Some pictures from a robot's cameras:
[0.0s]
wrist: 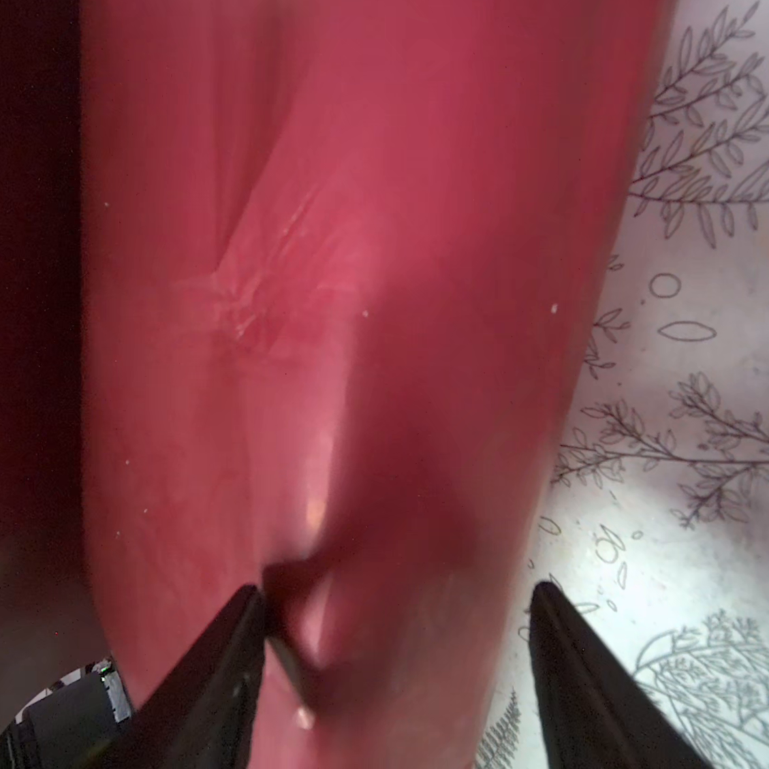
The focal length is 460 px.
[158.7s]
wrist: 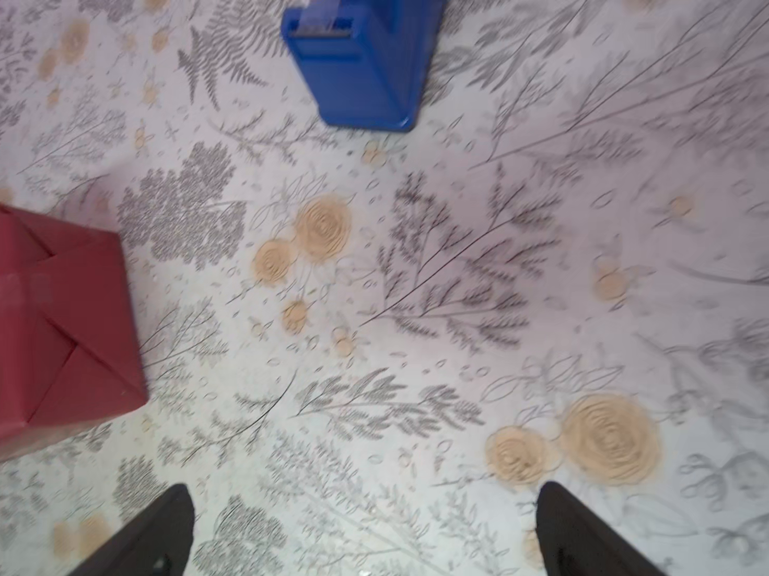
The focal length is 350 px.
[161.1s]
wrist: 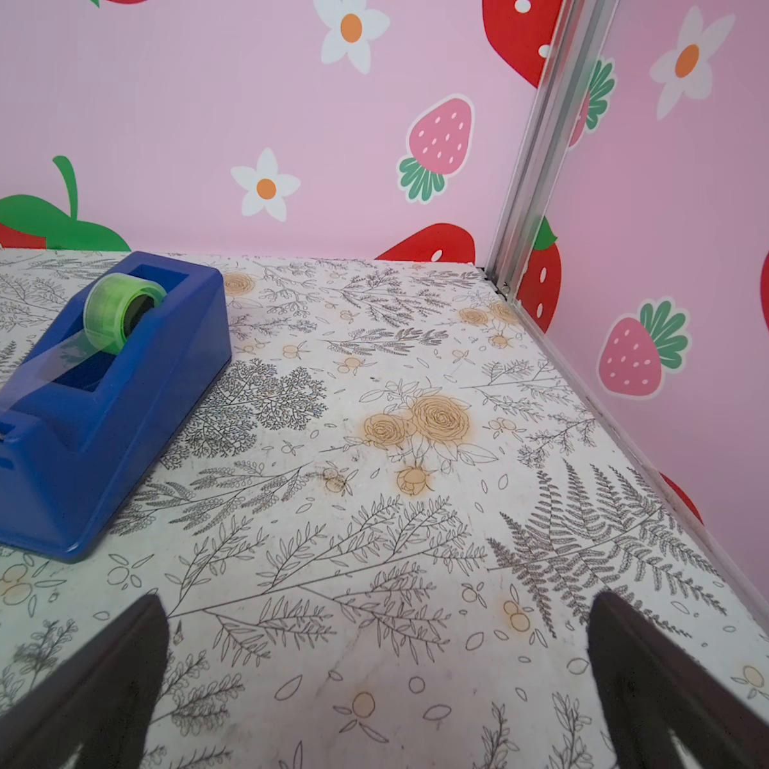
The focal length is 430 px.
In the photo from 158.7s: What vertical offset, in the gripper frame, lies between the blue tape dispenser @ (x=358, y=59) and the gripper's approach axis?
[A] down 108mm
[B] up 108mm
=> [B] up 108mm
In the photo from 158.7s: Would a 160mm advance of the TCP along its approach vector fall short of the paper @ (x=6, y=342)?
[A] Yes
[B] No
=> [B] No
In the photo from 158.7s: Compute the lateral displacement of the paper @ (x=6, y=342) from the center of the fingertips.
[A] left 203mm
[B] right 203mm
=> [A] left 203mm
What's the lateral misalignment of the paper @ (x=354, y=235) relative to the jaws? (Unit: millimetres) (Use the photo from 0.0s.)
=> Left 6mm
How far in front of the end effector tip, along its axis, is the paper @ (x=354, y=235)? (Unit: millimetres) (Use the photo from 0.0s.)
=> 5mm
